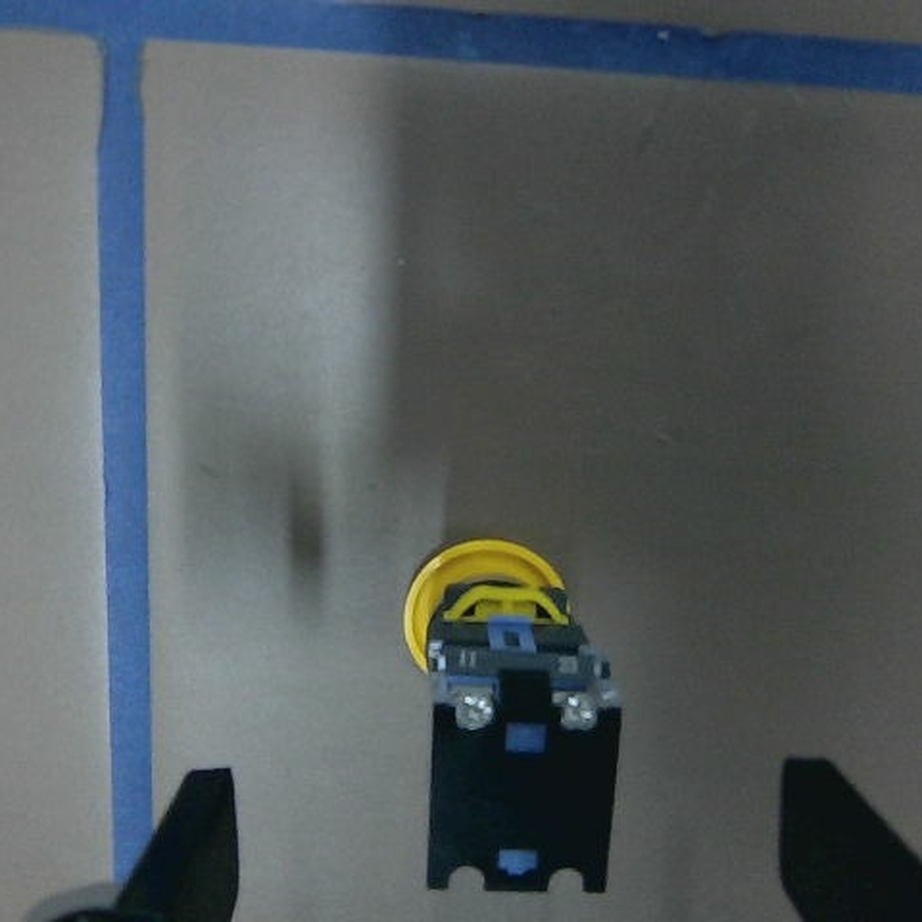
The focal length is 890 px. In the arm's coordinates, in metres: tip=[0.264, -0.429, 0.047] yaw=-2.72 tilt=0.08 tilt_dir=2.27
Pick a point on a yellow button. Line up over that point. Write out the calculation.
Yellow button: at (486, 600)
Spot straight below the gripper: (500, 783)
Error right in the image ≈ 0.000 m
Error up in the image ≈ 0.024 m
Image right, in the arm's axes = (cos(yaw), sin(yaw)) = (cos(-2.72), sin(-2.72)) = (-0.912, -0.409)
Image up, in the arm's axes = (-sin(yaw), cos(yaw)) = (0.409, -0.912)
Move = error right × image right + error up × image up = 0.000 × (-0.912, -0.409) + 0.024 × (0.409, -0.912) = (0.010, -0.022) m
Goal = tip + move = (0.264, -0.429) + (0.010, -0.022) = (0.274, -0.451) m
Distance to move = √(0.010² + (-0.022)²) = 0.024 m
Lined up before the move (within 0.02 m)? 0.024 ≥ 0.02, so no
